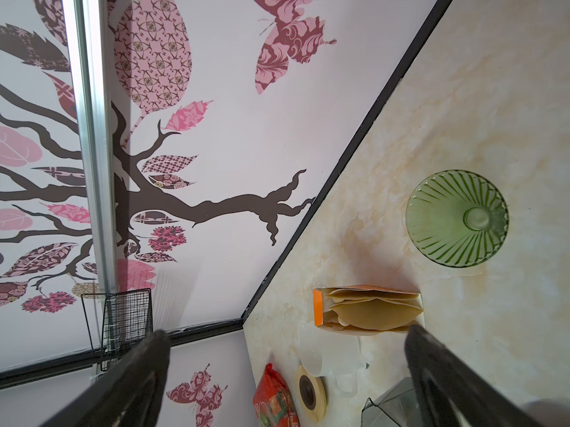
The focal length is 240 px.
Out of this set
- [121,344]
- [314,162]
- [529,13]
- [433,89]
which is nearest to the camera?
[529,13]

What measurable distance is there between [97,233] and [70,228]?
0.058 metres

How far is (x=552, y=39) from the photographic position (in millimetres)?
239

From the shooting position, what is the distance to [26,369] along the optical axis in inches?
26.22

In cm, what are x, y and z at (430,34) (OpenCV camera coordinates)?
(21.7, -24.9, 34.3)

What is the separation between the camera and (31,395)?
65.6 cm

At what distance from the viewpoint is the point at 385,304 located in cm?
36.5

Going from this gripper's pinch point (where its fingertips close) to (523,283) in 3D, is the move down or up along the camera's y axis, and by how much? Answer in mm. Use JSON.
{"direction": "down", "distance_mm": 25}

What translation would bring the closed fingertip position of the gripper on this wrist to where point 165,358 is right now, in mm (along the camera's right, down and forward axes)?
(-46, 6, -1)

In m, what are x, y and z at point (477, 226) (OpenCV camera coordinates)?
(0.231, 0.014, 0.285)

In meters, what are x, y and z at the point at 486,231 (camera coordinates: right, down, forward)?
(0.222, 0.018, 0.263)

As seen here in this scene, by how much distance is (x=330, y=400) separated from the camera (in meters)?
0.520

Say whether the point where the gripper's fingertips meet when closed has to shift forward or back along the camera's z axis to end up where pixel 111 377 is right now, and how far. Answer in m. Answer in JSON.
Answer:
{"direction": "back", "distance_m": 0.025}

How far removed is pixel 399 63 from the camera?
1.322ft

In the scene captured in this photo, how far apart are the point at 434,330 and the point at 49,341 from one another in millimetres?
889

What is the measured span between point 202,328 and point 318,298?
2.281ft

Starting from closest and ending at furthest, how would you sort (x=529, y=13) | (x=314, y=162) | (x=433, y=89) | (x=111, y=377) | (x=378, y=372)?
1. (x=111, y=377)
2. (x=529, y=13)
3. (x=433, y=89)
4. (x=378, y=372)
5. (x=314, y=162)

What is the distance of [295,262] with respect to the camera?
2.096 feet

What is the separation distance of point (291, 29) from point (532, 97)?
0.998ft

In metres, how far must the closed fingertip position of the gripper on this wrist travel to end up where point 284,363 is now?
0.669

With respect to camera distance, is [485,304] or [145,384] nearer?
[145,384]

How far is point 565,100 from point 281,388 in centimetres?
73.4

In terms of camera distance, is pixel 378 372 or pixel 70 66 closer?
pixel 70 66

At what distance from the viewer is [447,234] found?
28.0 centimetres

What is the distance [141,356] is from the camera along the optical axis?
81 millimetres

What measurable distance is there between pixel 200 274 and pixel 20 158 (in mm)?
449

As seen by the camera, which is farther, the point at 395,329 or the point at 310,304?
the point at 310,304
